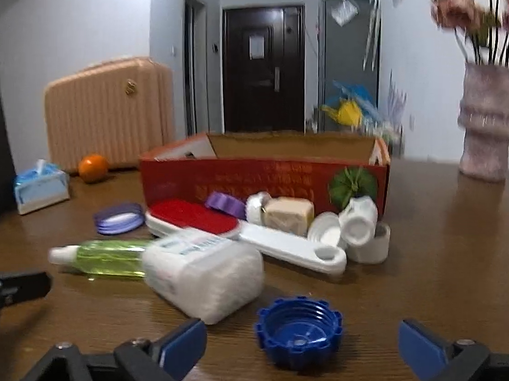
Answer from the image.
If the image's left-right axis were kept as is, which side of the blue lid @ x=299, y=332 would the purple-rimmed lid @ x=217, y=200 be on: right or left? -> Left.
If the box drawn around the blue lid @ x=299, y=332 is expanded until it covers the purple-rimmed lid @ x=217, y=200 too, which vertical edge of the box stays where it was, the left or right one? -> Right.
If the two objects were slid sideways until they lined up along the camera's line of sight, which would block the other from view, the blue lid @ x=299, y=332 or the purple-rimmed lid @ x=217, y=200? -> The blue lid.
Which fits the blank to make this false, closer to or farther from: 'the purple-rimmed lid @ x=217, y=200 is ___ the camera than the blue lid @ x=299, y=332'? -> Closer to.
